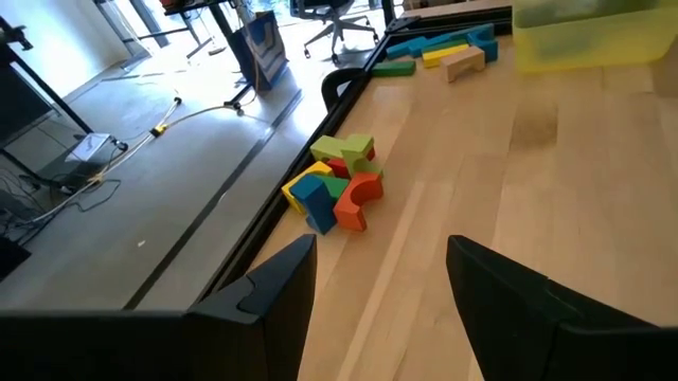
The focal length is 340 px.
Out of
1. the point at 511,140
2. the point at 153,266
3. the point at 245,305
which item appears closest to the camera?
the point at 245,305

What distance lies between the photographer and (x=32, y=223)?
2.364m

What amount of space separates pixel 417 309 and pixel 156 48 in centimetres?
483.0

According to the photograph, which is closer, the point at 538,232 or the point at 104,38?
the point at 538,232

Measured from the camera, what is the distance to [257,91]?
291.5 cm

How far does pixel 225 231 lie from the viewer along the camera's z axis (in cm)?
179.3

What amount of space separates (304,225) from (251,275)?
12.96 inches

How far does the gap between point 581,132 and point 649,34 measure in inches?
6.35

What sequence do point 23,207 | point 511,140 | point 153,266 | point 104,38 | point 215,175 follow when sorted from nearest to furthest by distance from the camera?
1. point 511,140
2. point 153,266
3. point 215,175
4. point 23,207
5. point 104,38

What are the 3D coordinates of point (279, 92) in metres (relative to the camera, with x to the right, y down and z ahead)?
(-0.515, -0.828, 2.798)

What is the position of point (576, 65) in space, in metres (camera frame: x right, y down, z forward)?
(0.316, -0.174, 0.457)

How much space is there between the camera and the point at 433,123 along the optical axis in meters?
0.469

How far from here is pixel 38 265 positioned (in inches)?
80.86

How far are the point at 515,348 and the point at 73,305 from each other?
2221 mm

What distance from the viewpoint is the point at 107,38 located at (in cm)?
405.5

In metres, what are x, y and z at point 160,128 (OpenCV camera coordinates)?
(-1.548, -0.558, 2.904)

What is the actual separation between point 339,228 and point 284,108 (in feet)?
7.668

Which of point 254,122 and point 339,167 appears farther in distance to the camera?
point 254,122

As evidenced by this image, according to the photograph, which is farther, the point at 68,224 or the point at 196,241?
the point at 68,224

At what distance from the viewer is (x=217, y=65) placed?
3626 millimetres

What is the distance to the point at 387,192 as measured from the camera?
0.403 metres

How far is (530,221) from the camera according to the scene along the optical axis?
321mm

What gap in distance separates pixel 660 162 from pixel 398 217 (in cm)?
25.3
